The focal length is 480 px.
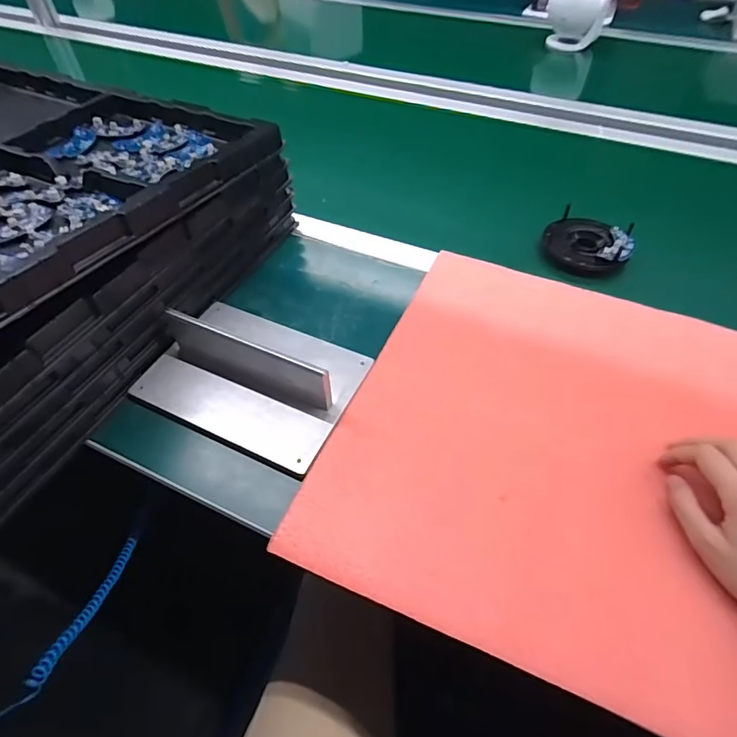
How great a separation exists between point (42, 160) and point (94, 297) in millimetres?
201

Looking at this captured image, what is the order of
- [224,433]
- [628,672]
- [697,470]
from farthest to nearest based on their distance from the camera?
[224,433], [697,470], [628,672]

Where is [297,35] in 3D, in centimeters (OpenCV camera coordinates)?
(-21.5, -101.1, 145.4)

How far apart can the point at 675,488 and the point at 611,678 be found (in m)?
0.151

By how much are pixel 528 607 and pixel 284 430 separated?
0.243m

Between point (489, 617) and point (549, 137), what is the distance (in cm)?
163.5

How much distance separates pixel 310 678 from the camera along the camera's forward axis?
516 millimetres

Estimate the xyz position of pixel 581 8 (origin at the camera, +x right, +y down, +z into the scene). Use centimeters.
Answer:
(45.3, -76.6, 101.8)

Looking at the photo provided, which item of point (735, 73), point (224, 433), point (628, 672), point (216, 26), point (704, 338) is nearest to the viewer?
point (628, 672)

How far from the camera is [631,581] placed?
34.5 centimetres

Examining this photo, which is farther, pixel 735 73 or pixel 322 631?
pixel 735 73

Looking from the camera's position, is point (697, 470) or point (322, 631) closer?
point (697, 470)

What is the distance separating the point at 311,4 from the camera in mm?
1423

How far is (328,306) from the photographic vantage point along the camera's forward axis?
54.6 cm

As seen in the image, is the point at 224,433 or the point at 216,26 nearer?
the point at 224,433

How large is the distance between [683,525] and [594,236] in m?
0.370

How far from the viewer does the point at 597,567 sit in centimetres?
35.4

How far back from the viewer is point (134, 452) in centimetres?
48.0

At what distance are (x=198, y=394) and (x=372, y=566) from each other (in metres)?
0.231

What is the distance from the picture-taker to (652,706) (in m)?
0.304

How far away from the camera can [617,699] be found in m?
0.306

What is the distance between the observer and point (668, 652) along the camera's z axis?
31.8 centimetres

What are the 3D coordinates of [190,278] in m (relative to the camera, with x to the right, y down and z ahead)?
(-0.186, -0.094, 0.501)
